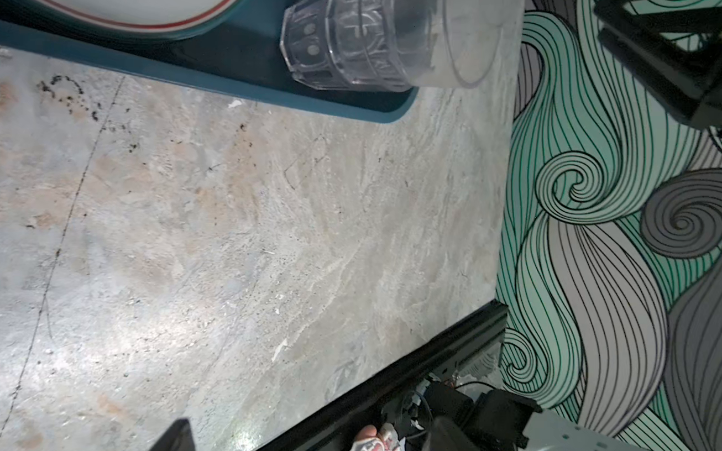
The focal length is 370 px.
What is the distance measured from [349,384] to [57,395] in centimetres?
28.7

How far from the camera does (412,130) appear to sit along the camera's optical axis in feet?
1.466

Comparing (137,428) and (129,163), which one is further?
(137,428)

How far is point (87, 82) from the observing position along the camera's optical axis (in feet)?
0.634

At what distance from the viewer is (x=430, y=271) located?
1.736 ft

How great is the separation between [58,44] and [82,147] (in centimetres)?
8.5

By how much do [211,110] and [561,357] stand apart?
73.4 cm

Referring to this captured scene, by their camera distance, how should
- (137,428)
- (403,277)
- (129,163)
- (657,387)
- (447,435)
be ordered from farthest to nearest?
(657,387) > (403,277) > (137,428) > (129,163) > (447,435)

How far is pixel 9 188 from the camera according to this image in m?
0.173

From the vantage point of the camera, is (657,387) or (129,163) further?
(657,387)

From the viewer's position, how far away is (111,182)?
0.210 metres

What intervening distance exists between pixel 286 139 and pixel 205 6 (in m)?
0.122

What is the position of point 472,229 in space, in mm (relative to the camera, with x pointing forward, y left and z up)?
(610, -168, -6)

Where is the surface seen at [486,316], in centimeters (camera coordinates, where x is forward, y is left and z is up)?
(71.8, -22.1, -15.6)

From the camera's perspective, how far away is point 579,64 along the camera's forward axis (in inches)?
26.19

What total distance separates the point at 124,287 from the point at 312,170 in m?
0.178

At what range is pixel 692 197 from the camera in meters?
0.607

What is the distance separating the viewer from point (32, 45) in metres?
0.122

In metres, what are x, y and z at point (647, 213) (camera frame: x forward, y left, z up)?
(0.639, -0.433, 0.018)

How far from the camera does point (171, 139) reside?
0.234 metres

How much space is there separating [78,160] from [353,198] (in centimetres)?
24.5

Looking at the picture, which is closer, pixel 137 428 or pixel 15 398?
pixel 15 398

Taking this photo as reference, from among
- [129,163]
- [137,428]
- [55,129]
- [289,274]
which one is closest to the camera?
[55,129]
